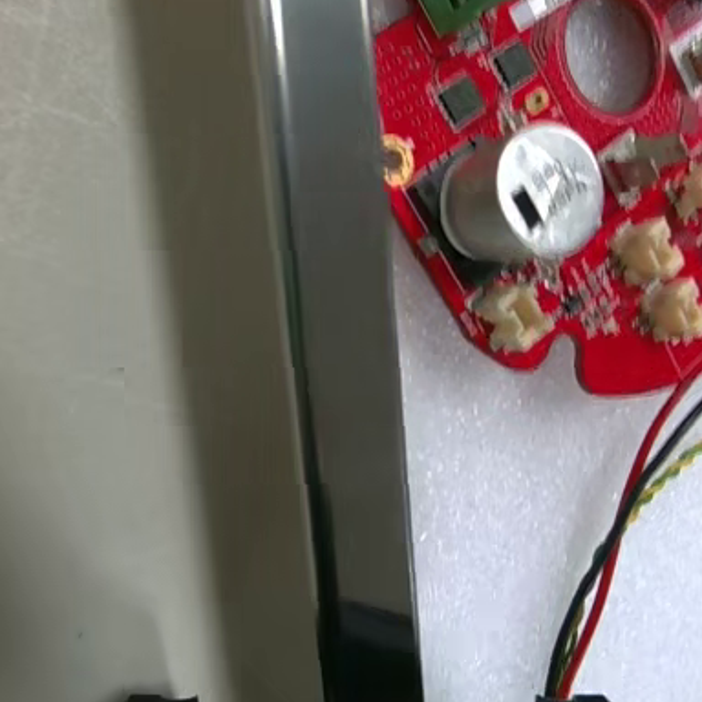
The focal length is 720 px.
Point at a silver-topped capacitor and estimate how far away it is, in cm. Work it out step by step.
Pixel: (538, 191)
Opposite edges: (443, 192), (602, 192)
Apparent span = 602 − 443 = 159 px
True span ≈ 2.0 cm
Depth = focal length × true span ÷ apparent span = 720 × 2.0 ÷ 159 = 9.1 cm
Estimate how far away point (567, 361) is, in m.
0.135
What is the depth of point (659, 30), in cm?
11.1
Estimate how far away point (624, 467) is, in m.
0.149
